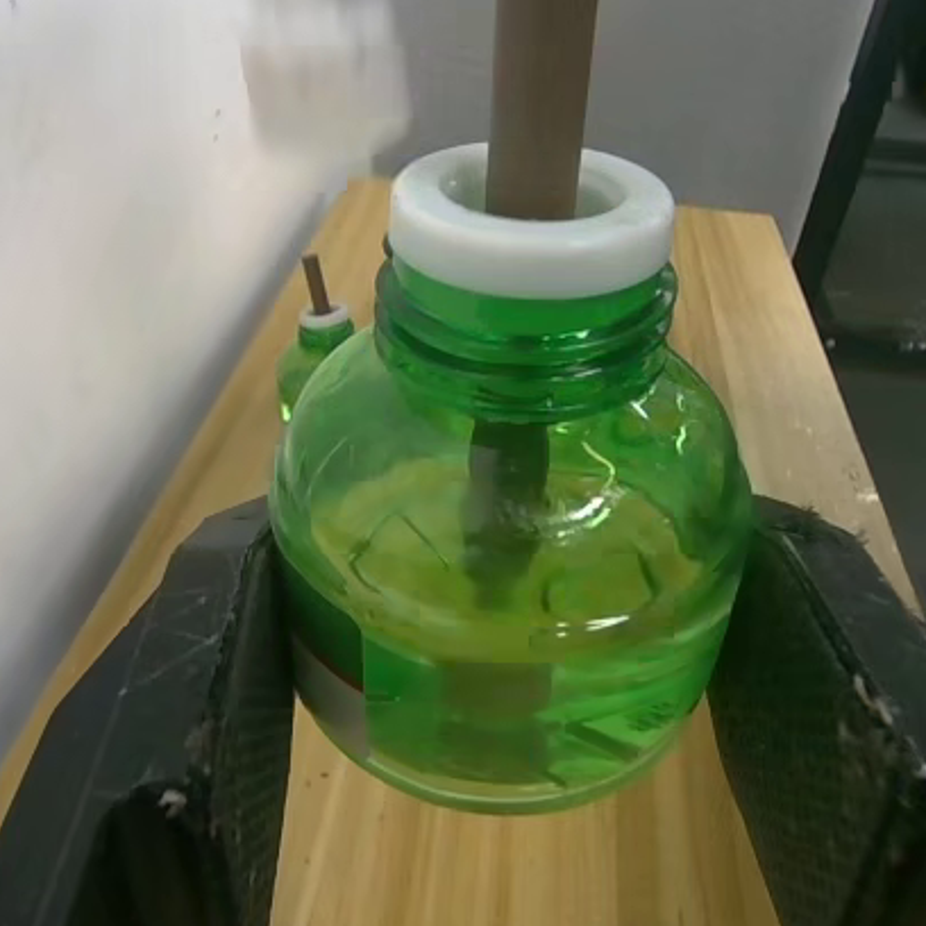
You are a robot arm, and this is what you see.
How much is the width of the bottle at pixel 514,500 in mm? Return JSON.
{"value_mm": 41}

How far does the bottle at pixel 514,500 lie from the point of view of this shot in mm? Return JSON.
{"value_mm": 71}

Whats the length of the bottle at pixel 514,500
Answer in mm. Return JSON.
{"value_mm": 59}

